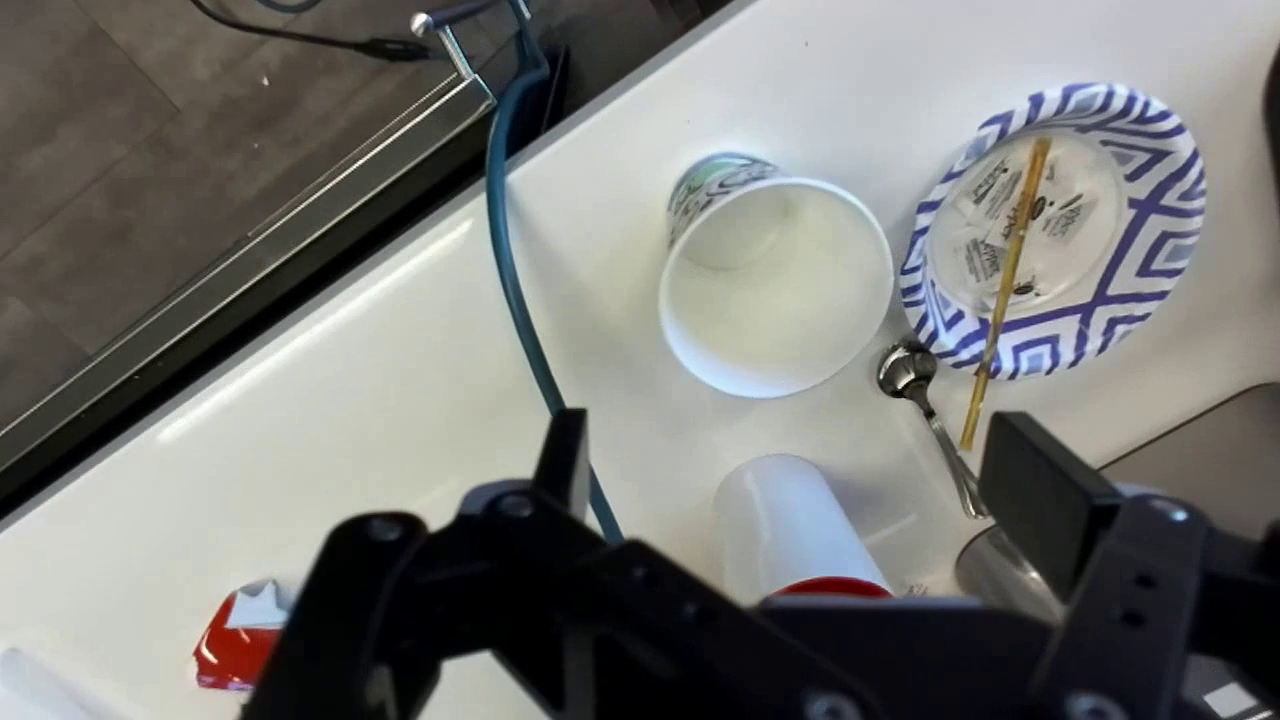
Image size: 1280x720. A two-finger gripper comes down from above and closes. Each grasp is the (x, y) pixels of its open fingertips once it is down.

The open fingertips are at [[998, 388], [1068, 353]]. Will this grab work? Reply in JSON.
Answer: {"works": false, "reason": "slips"}

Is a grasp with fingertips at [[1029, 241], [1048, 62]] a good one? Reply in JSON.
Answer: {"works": true}

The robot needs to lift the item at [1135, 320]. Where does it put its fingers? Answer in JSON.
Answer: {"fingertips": [[956, 269], [1073, 200]]}

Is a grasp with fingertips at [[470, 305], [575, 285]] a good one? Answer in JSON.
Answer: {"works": true}

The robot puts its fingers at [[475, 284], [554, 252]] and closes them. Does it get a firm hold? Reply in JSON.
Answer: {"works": true}

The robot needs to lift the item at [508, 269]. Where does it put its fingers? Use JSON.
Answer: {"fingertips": [[487, 285], [546, 270]]}

